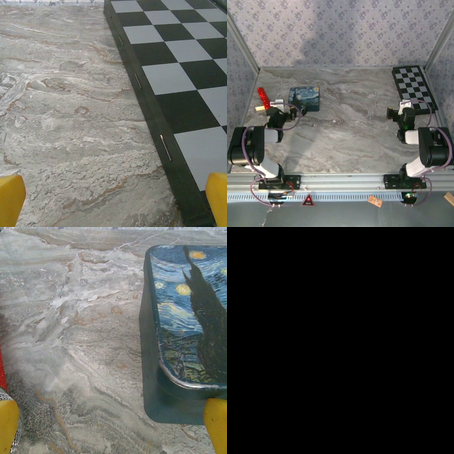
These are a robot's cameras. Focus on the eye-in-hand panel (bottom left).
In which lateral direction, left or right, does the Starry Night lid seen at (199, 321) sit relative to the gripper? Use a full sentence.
To bring the tool in line with the Starry Night lid seen at (199, 321), nudge it right.
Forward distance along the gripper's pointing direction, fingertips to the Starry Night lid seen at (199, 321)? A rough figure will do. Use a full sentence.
Ignoring sideways offset, the Starry Night lid seen at (199, 321) is ahead of the fingertips along the gripper's axis by 31mm.
